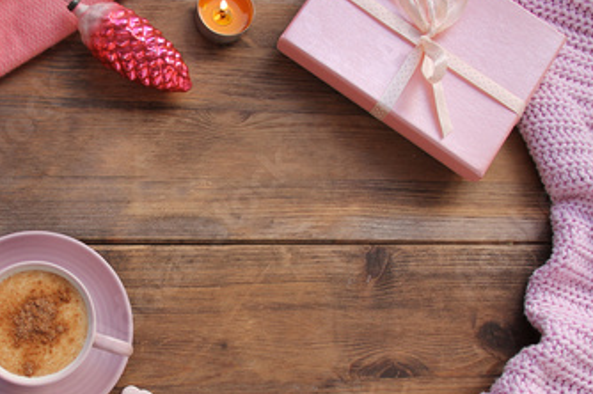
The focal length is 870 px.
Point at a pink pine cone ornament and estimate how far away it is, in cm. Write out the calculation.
Location: (130, 45)
Edge pixels: (70, 2), (190, 87)
Apparent span = √((190 - 70)² + (87 - 2)²) = 147 px
Physical span ≈ 10.0 cm
Depth = focal length · physical span / apparent span = 870 · 10.0 / 147 = 59.2 cm
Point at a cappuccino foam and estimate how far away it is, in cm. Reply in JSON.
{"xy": [34, 323], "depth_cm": 54.5}
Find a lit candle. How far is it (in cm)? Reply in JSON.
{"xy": [224, 13], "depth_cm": 62.0}
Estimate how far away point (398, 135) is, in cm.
63.5
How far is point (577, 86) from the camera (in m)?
0.63
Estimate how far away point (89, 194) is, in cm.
60.3
